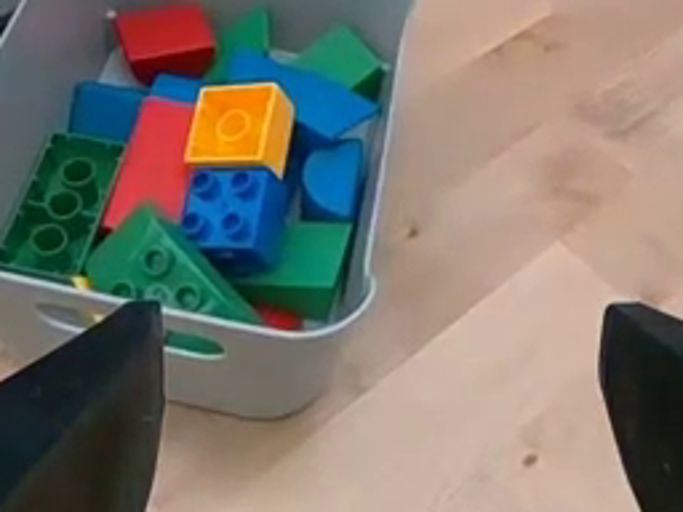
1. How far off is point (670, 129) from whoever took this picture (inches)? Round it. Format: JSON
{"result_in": 16}
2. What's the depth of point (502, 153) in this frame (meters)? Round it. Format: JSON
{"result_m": 0.39}
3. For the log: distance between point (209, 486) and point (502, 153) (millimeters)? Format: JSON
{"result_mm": 197}
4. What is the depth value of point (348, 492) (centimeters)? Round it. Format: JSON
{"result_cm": 30}
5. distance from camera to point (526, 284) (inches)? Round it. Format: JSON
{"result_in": 14}
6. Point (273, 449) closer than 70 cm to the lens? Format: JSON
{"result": true}
